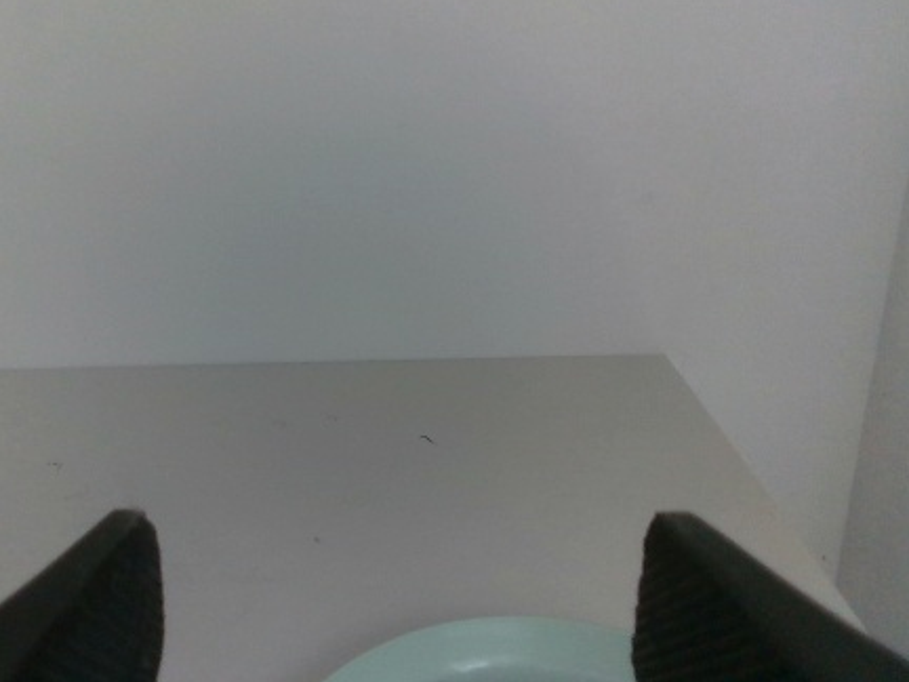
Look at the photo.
1. Do we move right or left to line up with the mint bowl at pixel x=524, y=655?
A: left B: right
B
2. Vertically, in the tool's frame, how far is it from the tool tip's line to the mint bowl at pixel x=524, y=655?
A: up 17.6 centimetres B: down 17.6 centimetres
B
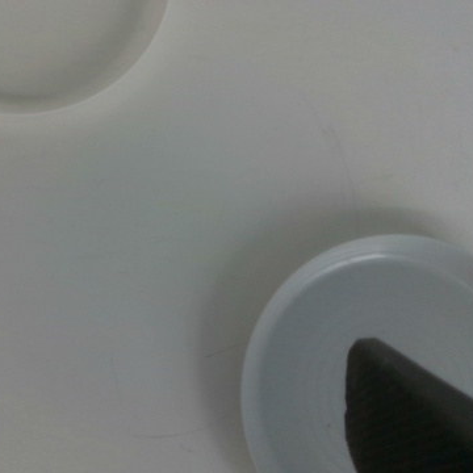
3. Do we move right or left to line up with the white bowl at pixel x=11, y=47?
A: left B: right
A
4. Vertically, in the tool's frame, how far is it from the tool tip's line to the white bowl at pixel x=11, y=47?
A: down 5.0 centimetres B: up 5.0 centimetres
B
